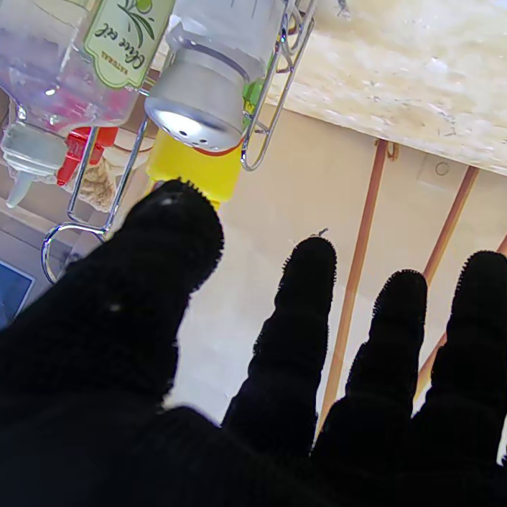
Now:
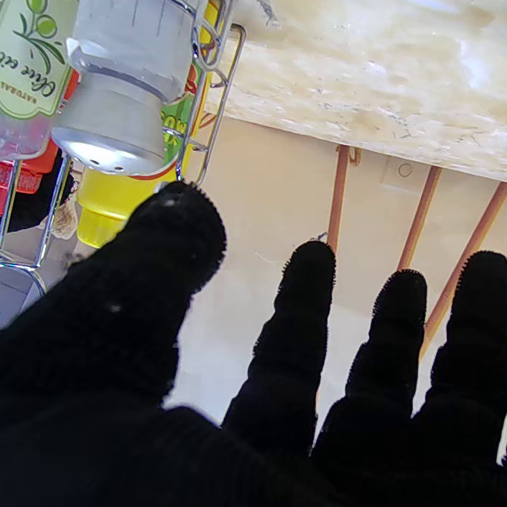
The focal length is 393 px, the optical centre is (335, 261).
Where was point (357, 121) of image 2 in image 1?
[403, 116]
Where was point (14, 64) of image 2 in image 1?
[114, 35]
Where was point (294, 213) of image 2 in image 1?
[329, 203]
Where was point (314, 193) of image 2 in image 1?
[350, 185]
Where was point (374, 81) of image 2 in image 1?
[432, 77]
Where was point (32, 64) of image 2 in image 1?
[128, 37]
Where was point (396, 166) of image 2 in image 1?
[434, 164]
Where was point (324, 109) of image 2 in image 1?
[373, 102]
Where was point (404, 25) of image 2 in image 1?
[477, 23]
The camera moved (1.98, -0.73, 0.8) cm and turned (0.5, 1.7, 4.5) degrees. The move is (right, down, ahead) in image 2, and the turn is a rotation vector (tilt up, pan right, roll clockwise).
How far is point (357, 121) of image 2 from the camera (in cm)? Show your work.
Match in image 1: (403, 116)
Lens distortion: small
Without the rotation = (403, 116) rotated by (-0.5, -1.7, -4.5) degrees = (380, 116)
Shift in x = 380 - 357 = 23 px
Pixels from centre = 380 - 335 = 45 px
Depth = (focal length * move right - pixels from centre * move ahead) / shift = (393 * 1.98 - 45 * 0.8) / 23 = (778.14 - 36) / 23 = 742.14 / 23 = 32.3 cm
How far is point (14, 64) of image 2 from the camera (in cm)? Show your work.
Match in image 1: (114, 35)
Lens distortion: small
Without the rotation = (114, 35) rotated by (-0.5, -1.7, -4.5) degrees = (82, 54)
Shift in x = 82 - 14 = 68 px
Pixels from centre = 82 - 335 = -253 px
Depth = (focal length * move right - pixels from centre * move ahead) / shift = (393 * 1.98 - (-253) * 0.8) / 68 = (778.14 - (-202.4)) / 68 = 980.54 / 68 = 14.4 cm
